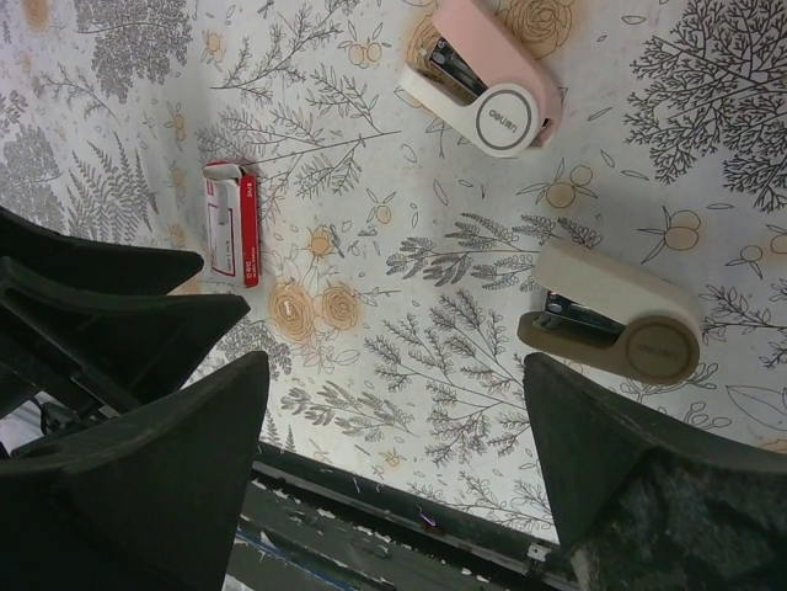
- How big is the box along its longest side?
- Around 3.0 inches.
- How far apart, point to point, are the small pink stapler located at <482, 83> and the box located at <230, 187>?
- Around 6.4 inches.
- Which is further into the scene, the box or the small pink stapler?
- The box.
